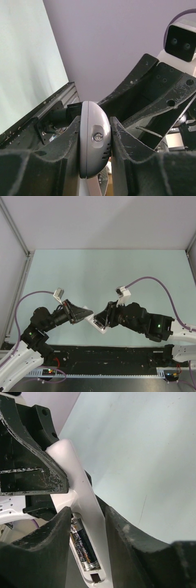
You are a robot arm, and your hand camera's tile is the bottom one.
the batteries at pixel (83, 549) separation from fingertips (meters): 0.034
